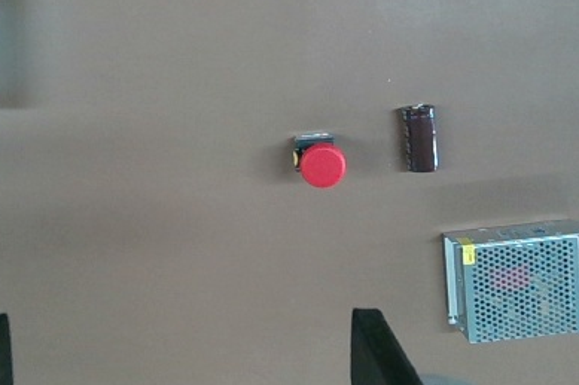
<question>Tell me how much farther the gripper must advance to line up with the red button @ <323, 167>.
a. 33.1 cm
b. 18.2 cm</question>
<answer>a.</answer>
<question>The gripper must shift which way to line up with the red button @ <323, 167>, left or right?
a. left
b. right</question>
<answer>b.</answer>
